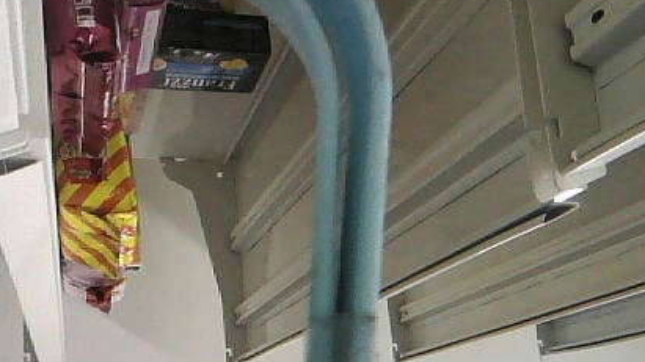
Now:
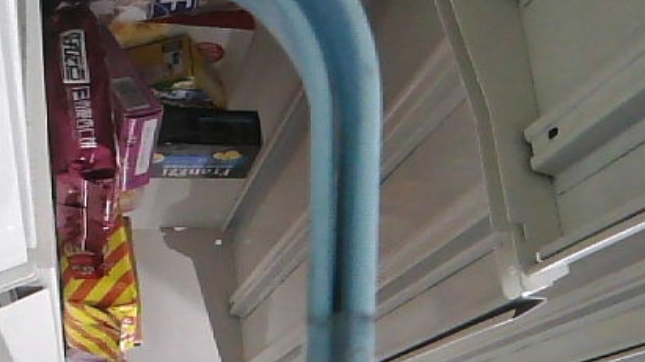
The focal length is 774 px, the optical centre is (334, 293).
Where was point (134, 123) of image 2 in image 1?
[135, 12]
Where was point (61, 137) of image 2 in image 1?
[58, 15]
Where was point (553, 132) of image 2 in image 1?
[597, 15]
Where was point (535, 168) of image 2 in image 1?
[575, 58]
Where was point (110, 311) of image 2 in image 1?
[109, 218]
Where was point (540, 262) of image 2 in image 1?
[576, 160]
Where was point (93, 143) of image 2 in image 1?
[92, 22]
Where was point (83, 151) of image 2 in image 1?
[81, 30]
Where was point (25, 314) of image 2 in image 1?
[18, 195]
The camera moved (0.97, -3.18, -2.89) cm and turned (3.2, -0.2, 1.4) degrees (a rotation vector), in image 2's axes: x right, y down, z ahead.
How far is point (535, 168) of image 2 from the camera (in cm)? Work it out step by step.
Match in image 1: (575, 58)
Lens distortion: small
Without the rotation = (575, 58) rotated by (-3.2, 0.2, -1.4) degrees = (569, 99)
Disparity in y = 99 - 168 = -69 px
Pixels from centre = 99 - 293 = -194 px
Depth = (focal length * move down - pixels from centre * move ahead) / disparity = (774 * (-3.18) - (-194) * (-2.89)) / (-69) = (-2461.32 - 560.66) / (-69) = -3021.98 / (-69) = 43.8 cm
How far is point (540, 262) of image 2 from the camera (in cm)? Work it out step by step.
Match in image 1: (576, 160)
Lens distortion: small
Without the rotation = (576, 160) rotated by (-3.2, 0.2, -1.4) degrees = (574, 198)
Disparity in y = 198 - 262 = -64 px
Pixels from centre = 198 - 293 = -95 px
Depth = (focal length * move down - pixels from centre * move ahead) / disparity = (774 * (-3.18) - (-95) * (-2.89)) / (-64) = (-2461.32 - 274.55) / (-64) = -2735.87 / (-64) = 42.7 cm
